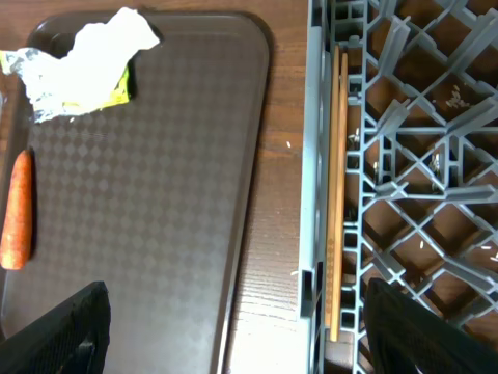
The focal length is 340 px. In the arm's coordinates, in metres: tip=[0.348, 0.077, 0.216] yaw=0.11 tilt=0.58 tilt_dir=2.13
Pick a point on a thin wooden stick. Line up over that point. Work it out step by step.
Thin wooden stick: pixel (331, 229)
Where the gripper would land: (305, 244)
Error right in the image ≈ 0.023 m
Error up in the image ≈ 0.016 m
Image right, in the arm's axes = (cos(yaw), sin(yaw)) = (cos(0.11), sin(0.11)) = (0.994, 0.110)
Image up, in the arm's axes = (-sin(yaw), cos(yaw)) = (-0.110, 0.994)
Move = error right × image right + error up × image up = 0.023 × (0.994, 0.110) + 0.016 × (-0.110, 0.994) = (0.021, 0.018) m
Goal = tip + move = (0.348, 0.077) + (0.021, 0.018) = (0.369, 0.095) m
Length of the move = √(0.021² + 0.018²) = 0.028 m
Lined up to begin with (within 0.02 m)? 0.028 ≥ 0.02, so no
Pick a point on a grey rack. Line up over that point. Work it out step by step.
Grey rack: pixel (342, 21)
Where the gripper would land: (305, 244)
Error right in the image ≈ 0.037 m
Error up in the image ≈ 0.197 m
Image right, in the arm's axes = (cos(yaw), sin(yaw)) = (cos(0.11), sin(0.11)) = (0.994, 0.110)
Image up, in the arm's axes = (-sin(yaw), cos(yaw)) = (-0.110, 0.994)
Move = error right × image right + error up × image up = 0.037 × (0.994, 0.110) + 0.197 × (-0.110, 0.994) = (0.015, 0.200) m
Goal = tip + move = (0.348, 0.077) + (0.015, 0.200) = (0.363, 0.277) m
Length of the move = √(0.015² + 0.200²) = 0.201 m
Lined up to begin with (within 0.02 m)? 0.201 ≥ 0.02, so no
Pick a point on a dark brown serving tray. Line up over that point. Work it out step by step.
Dark brown serving tray: pixel (144, 165)
Where the gripper would land: (305, 244)
Error right in the image ≈ -0.169 m
Error up in the image ≈ 0.079 m
Image right, in the arm's axes = (cos(yaw), sin(yaw)) = (cos(0.11), sin(0.11)) = (0.994, 0.110)
Image up, in the arm's axes = (-sin(yaw), cos(yaw)) = (-0.110, 0.994)
Move = error right × image right + error up × image up = -0.169 × (0.994, 0.110) + 0.079 × (-0.110, 0.994) = (-0.177, 0.060) m
Goal = tip + move = (0.348, 0.077) + (-0.177, 0.060) = (0.171, 0.137) m
Length of the move = √((-0.177)² + 0.060²) = 0.187 m
Lined up to begin with (within 0.02 m)? 0.187 ≥ 0.02, so no
